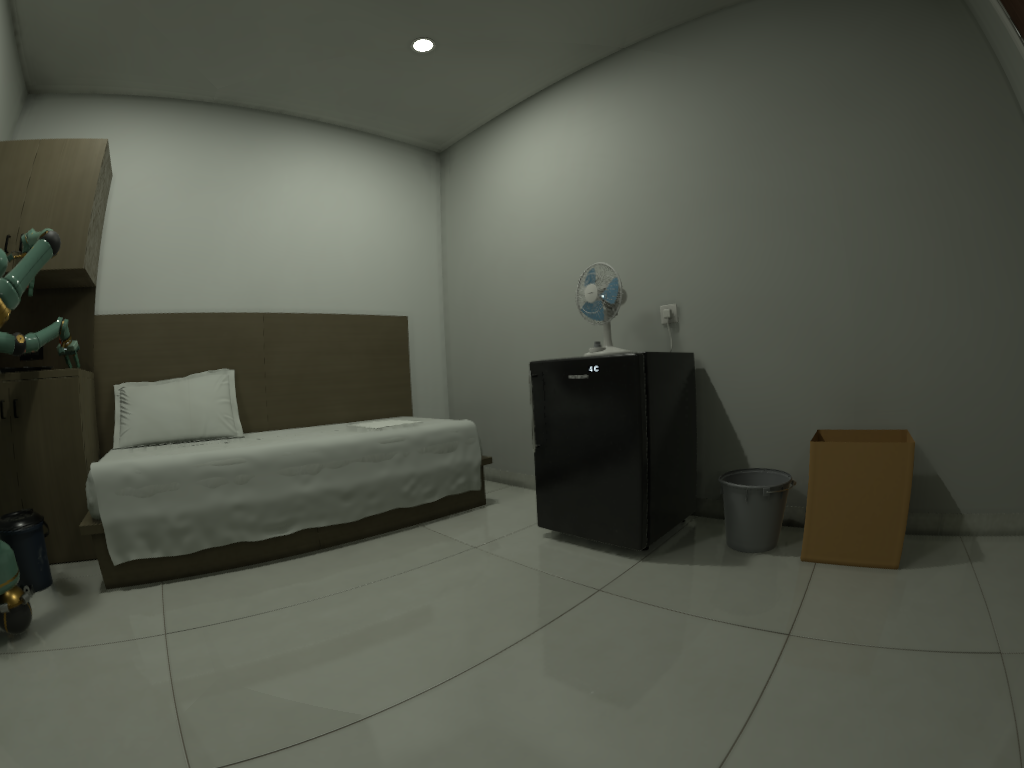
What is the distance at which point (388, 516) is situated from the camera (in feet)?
6.126

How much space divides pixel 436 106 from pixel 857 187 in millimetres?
2415

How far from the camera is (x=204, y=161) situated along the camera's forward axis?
1.841 metres

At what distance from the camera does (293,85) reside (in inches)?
74.79

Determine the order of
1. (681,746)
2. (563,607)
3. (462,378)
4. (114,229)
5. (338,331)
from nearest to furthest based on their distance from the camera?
(681,746), (563,607), (114,229), (338,331), (462,378)

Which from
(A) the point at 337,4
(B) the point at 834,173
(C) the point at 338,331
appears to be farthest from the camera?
(C) the point at 338,331

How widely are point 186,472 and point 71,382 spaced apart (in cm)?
72.3

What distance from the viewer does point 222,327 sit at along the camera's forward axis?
6.520 feet

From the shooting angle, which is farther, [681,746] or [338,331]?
[338,331]

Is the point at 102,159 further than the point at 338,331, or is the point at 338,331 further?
the point at 338,331

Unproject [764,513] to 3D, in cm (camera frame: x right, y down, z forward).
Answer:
(87.5, 44.9, 129.3)

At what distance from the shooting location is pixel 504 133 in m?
2.535

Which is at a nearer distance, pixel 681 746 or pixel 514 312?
pixel 681 746

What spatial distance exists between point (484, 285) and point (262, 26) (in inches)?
80.56

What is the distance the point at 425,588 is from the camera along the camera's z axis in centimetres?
131.3

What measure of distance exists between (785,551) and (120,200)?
3470mm

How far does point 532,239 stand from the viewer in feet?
7.961

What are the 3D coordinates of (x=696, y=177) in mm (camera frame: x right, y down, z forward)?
(831, -930, 1694)

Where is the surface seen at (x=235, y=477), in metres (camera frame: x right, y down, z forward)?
(-1.038, 0.351, 1.387)

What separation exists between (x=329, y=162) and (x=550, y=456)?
2299 millimetres

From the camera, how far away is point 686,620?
99.6cm

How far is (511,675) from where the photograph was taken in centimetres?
84.7

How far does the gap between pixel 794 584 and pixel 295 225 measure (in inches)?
116.16
